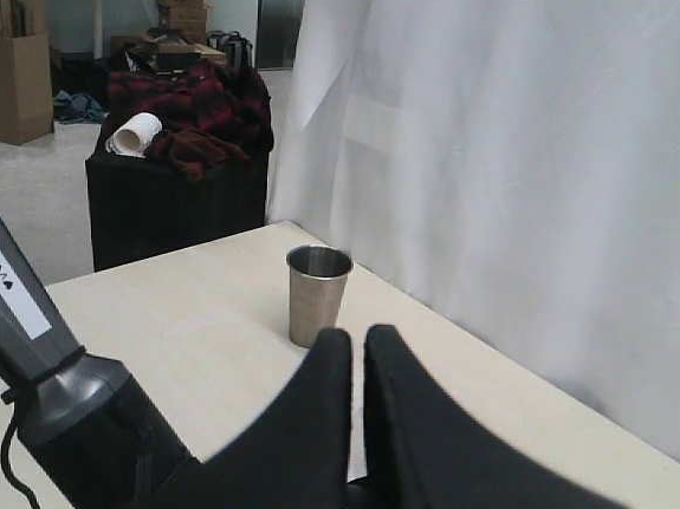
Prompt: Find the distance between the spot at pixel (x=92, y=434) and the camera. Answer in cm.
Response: 33.0 centimetres or so.

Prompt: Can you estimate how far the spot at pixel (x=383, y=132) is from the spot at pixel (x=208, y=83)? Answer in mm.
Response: approx 396 millimetres

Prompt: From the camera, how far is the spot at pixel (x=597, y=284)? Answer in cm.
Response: The spot at pixel (x=597, y=284) sits about 73.7 centimetres away.

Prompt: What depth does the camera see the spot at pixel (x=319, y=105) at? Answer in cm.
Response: Approximately 101.0 centimetres.

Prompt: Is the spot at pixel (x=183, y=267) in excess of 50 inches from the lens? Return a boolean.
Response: False

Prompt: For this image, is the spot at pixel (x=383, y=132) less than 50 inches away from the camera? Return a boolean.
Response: True

